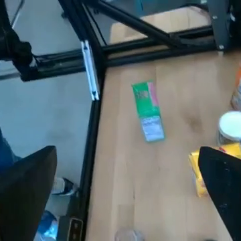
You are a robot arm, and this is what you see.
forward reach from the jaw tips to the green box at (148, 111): 26.0 cm.
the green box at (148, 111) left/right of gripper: Right.
